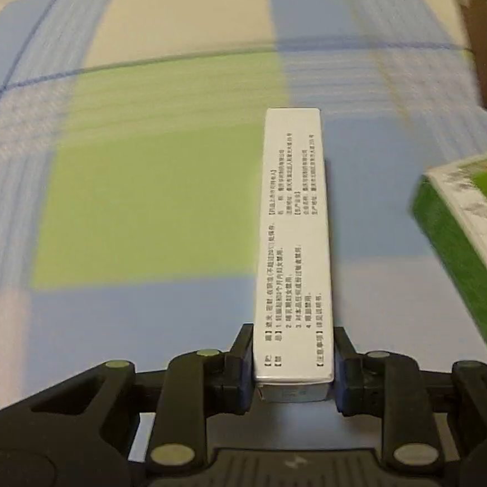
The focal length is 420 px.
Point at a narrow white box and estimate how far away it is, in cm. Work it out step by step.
Location: (293, 297)
Endpoints: (259, 255), (329, 255)
Apparent size = 329 - 259 = 70 px
True size ≈ 2.5 cm
Distance from the camera = focal length * true size / apparent size = 420 * 2.5 / 70 = 15.0 cm
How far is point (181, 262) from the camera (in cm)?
19.3
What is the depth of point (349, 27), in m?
0.30
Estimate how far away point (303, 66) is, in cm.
27.1
